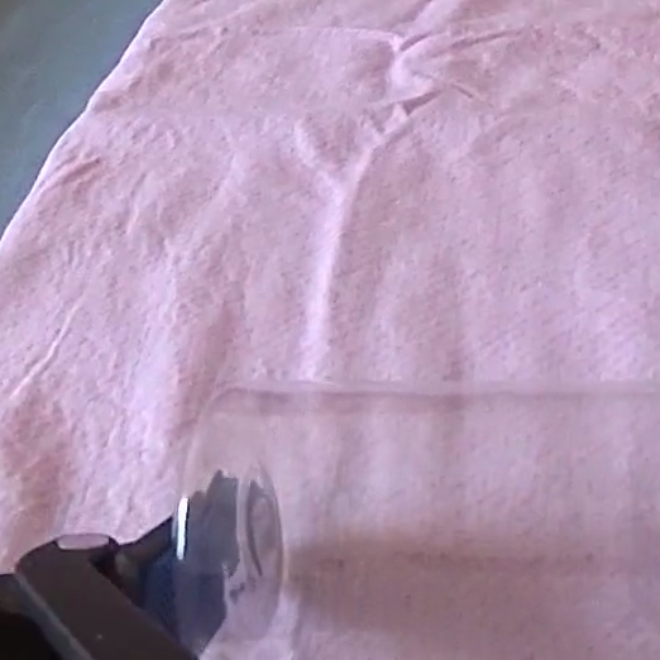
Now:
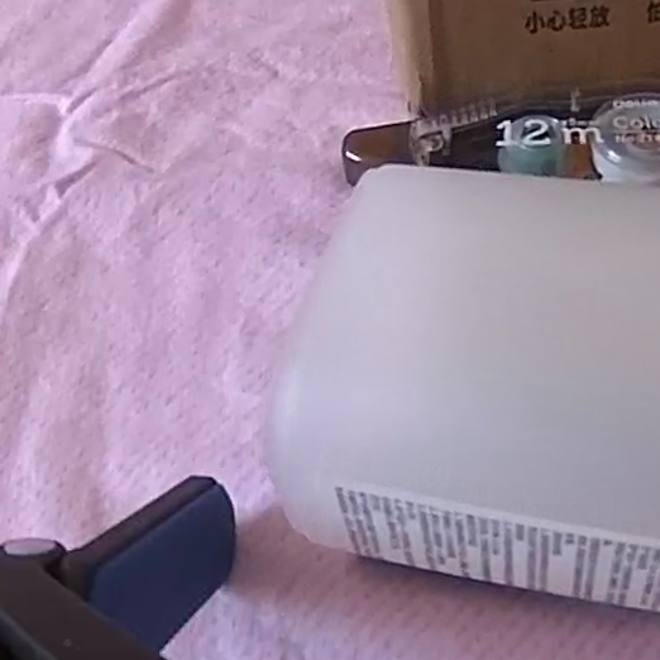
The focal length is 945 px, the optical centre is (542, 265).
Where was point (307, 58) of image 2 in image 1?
[627, 38]
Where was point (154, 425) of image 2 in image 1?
[511, 308]
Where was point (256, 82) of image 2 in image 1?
[580, 50]
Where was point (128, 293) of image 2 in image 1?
[478, 201]
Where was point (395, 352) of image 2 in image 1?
out of view
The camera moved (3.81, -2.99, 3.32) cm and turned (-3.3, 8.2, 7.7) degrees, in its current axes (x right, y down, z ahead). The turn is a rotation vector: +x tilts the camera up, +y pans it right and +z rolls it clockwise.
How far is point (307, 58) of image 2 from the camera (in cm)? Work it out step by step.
In image 1: (627, 38)
Lens distortion: too large to triangulate
Estimated depth: about 24.4 cm
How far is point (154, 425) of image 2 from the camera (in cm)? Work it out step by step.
In image 1: (511, 308)
Lens distortion: too large to triangulate
Estimated depth: about 16.5 cm
